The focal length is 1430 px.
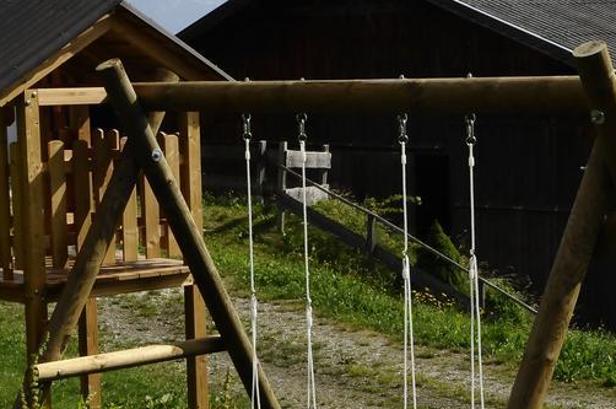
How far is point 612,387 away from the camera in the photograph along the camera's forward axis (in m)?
11.7

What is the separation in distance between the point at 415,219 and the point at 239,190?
2674 millimetres

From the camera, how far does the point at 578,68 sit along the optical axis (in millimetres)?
5035

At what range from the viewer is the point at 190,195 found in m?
8.16

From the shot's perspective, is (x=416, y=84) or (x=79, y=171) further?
(x=79, y=171)

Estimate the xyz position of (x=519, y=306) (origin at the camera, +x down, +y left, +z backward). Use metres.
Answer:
(1.09, -2.28, -15.29)

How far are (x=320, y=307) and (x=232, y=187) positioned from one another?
719cm

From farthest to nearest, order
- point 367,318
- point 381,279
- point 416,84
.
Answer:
point 381,279 → point 367,318 → point 416,84

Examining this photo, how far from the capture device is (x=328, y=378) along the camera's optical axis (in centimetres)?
1232

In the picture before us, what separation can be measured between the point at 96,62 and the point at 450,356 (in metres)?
5.59

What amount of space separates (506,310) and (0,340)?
5529mm

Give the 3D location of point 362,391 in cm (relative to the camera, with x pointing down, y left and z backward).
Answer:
(156, -45, -1189)

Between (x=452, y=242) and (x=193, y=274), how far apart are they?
43.5ft

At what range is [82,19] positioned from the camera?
7.74m

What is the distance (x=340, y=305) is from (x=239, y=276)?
133 cm

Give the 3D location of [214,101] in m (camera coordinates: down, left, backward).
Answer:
(-0.47, 0.43, -6.61)

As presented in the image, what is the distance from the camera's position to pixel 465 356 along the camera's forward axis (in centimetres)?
1297

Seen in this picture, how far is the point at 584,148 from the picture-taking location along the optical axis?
18602 mm

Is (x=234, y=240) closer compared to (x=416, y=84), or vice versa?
(x=416, y=84)

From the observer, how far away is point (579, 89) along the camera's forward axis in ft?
16.9

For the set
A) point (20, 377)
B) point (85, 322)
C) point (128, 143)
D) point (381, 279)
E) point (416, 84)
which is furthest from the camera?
point (381, 279)

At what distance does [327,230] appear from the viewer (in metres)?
18.2

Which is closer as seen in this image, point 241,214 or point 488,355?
point 488,355
